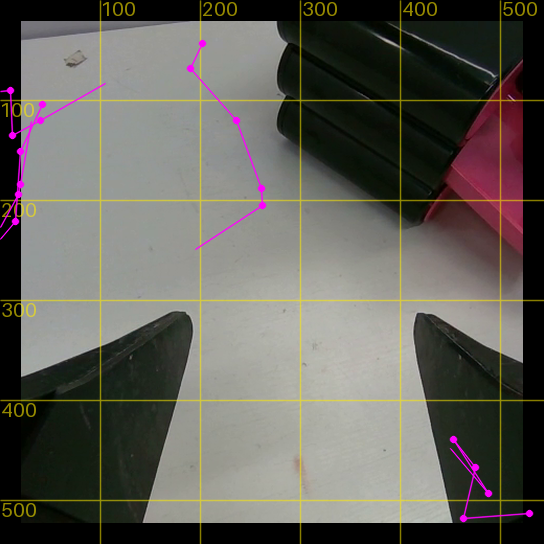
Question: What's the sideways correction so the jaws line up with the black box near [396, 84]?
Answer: right 6.8cm

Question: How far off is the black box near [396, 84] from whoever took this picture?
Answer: roughly 32.3cm

